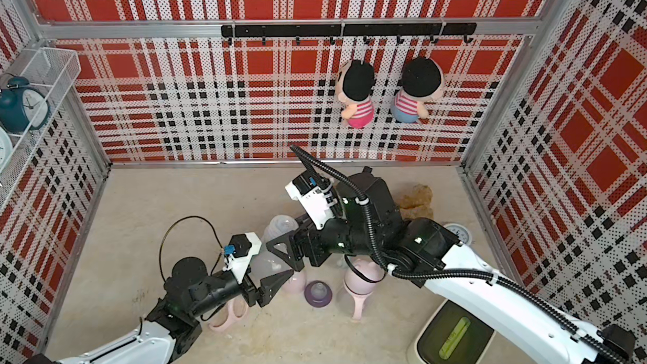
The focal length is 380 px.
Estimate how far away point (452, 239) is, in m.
0.51
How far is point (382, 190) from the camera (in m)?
0.53
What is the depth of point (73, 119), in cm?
109.1
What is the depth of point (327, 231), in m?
0.61
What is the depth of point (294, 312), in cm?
92.8
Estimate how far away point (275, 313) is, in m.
0.93
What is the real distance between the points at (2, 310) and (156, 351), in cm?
45.8
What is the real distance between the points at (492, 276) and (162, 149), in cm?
103.7
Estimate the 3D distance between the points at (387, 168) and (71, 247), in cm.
99.9
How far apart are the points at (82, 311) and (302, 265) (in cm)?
60.8
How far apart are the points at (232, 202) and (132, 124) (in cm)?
39.1
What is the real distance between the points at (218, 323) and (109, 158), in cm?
69.4
